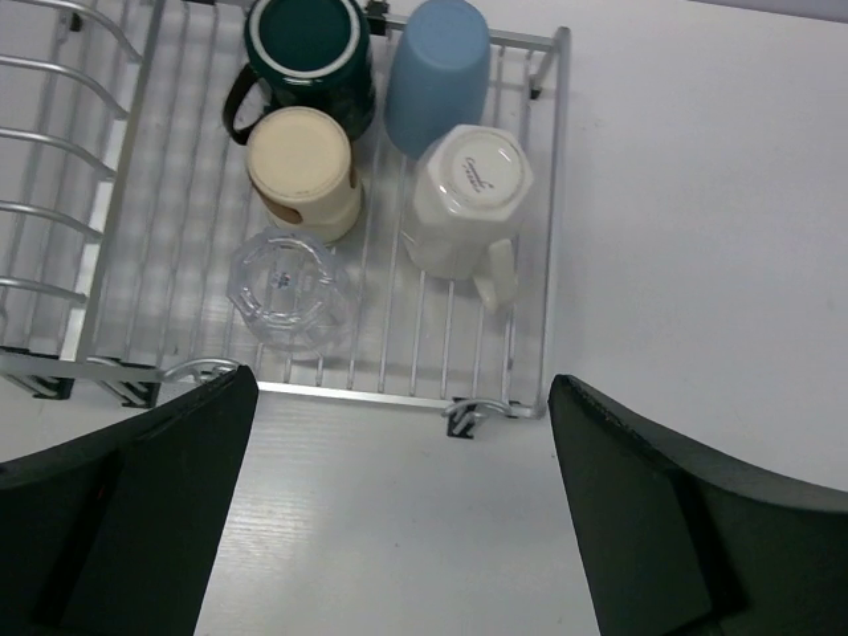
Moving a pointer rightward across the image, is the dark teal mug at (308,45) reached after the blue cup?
no
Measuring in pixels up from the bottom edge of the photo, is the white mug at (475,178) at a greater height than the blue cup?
no
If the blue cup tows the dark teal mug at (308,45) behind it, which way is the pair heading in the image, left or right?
right
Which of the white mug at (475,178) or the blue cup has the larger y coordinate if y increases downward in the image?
the white mug
